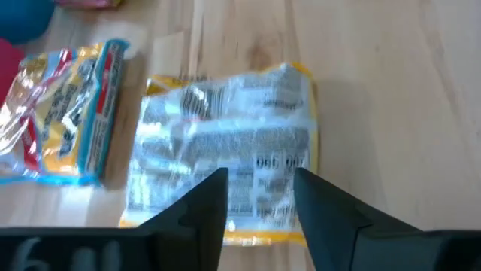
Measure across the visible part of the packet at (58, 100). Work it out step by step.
Real span ≈ 12.8 cm
Edges: (43, 182), (69, 49)
Span in pixels = √((69 − 43)² + (182 − 49)²) = 136 px
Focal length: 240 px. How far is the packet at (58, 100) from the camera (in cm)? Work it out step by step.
Depth = focal length × real span ÷ span in pixels = 240 × 12.8 ÷ 136 = 22.6 cm
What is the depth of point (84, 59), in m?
0.227
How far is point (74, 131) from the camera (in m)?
0.197
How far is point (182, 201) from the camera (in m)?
0.072
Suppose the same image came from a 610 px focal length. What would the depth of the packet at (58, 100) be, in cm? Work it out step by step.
Depth = focal length × real span ÷ span in pixels = 610 × 12.8 ÷ 136 = 57.4 cm
